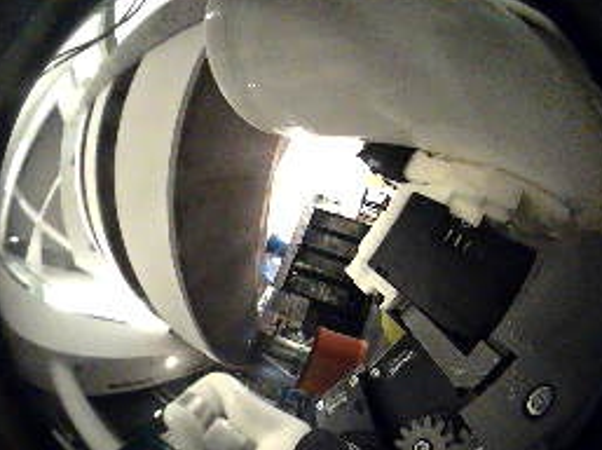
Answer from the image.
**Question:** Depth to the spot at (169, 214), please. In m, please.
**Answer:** approximately 1.284m

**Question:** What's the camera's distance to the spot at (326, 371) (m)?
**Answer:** approximately 2.050m

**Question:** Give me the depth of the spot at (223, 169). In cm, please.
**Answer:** approximately 168.6cm

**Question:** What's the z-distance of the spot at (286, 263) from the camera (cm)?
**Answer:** approximately 327.5cm

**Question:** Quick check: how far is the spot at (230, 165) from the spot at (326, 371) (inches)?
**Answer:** approximately 115.8in

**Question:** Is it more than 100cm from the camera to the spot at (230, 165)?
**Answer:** yep

